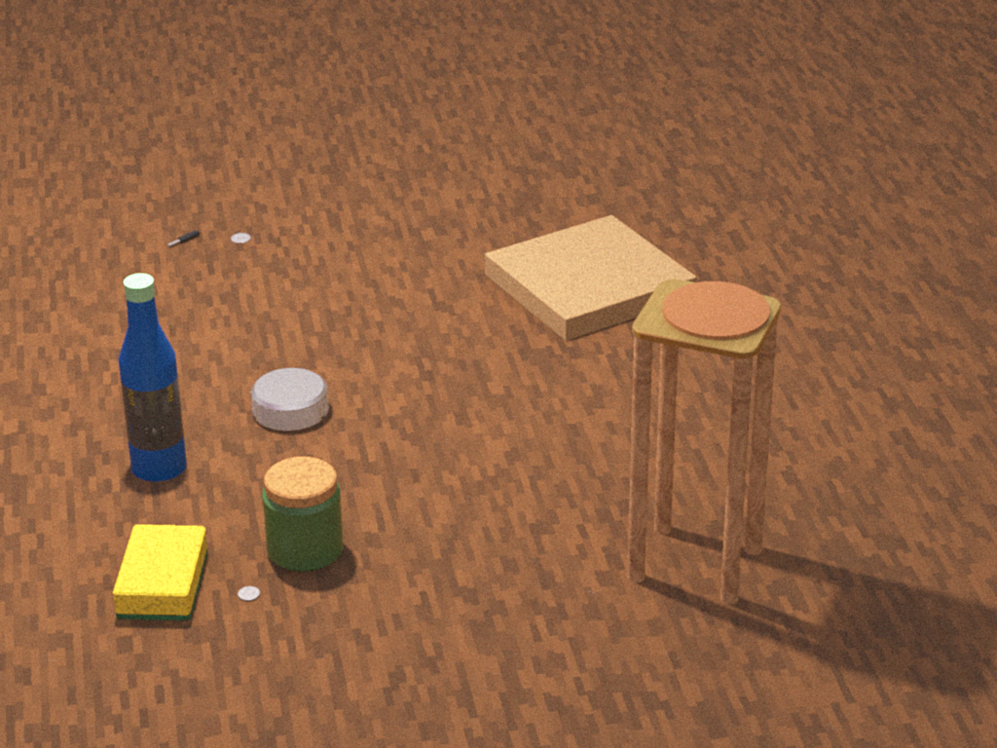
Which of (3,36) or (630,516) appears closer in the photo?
(630,516)

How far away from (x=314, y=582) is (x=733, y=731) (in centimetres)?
45.9

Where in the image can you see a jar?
[302,514]

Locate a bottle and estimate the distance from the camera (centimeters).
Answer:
(150, 389), 231.5 centimeters

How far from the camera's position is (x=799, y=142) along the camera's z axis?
3.043 metres

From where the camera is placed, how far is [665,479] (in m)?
2.253

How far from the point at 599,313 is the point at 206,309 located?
47.5cm

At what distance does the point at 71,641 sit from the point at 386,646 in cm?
30.6

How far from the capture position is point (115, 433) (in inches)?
96.68

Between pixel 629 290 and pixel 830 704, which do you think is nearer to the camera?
pixel 830 704

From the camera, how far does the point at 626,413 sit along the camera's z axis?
248.2 centimetres

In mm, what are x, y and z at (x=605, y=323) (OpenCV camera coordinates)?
(127, -60, 2632)

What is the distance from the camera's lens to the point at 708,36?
334.4cm

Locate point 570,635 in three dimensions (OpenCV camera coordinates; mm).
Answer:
(70, 254, 2154)

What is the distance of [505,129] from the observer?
3086 mm

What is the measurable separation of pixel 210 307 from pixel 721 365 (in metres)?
0.622

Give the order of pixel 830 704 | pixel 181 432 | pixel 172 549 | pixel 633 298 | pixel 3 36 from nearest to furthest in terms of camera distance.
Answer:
1. pixel 830 704
2. pixel 172 549
3. pixel 181 432
4. pixel 633 298
5. pixel 3 36

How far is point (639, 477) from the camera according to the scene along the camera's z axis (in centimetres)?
215.4

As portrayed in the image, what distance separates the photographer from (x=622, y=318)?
2644 millimetres
